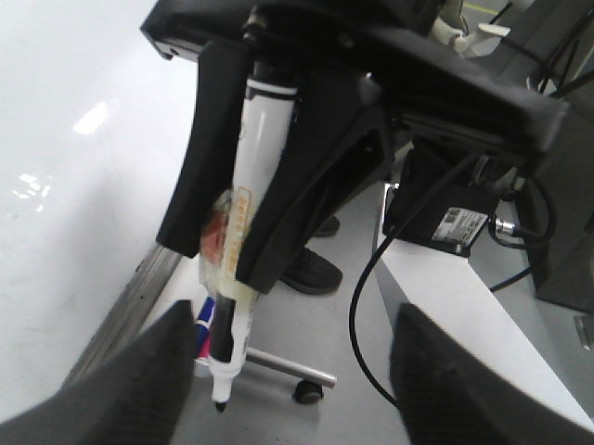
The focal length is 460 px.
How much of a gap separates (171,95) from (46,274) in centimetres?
16.2

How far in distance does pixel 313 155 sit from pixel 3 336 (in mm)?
171

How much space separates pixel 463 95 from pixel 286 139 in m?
0.06

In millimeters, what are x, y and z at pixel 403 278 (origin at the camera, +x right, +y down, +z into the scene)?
(108, 77, 470)

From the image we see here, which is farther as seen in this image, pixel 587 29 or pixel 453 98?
pixel 587 29

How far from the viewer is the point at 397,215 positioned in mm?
487

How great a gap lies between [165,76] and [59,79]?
8.6cm

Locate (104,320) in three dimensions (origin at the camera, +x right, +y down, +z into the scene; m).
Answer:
(-0.104, 0.063, 0.249)

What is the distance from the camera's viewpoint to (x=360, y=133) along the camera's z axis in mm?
144

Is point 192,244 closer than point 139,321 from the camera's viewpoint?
Yes

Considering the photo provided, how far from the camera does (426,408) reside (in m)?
0.09

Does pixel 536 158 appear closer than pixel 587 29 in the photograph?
Yes

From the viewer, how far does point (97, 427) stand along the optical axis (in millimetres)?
61

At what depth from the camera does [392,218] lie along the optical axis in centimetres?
49.6

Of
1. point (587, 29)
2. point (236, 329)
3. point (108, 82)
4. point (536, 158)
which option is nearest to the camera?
point (536, 158)

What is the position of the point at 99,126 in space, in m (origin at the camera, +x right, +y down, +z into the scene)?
(-0.120, -0.047, 0.281)

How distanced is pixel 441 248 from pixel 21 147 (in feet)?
1.28

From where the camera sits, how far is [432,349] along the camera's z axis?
88 millimetres

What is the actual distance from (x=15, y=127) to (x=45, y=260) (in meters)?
0.07

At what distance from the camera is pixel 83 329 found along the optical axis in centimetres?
24.0

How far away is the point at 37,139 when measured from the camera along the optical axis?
246mm

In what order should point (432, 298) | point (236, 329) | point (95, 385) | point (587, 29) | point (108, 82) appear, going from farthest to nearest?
point (432, 298) → point (587, 29) → point (108, 82) → point (236, 329) → point (95, 385)

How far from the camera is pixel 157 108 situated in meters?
0.32
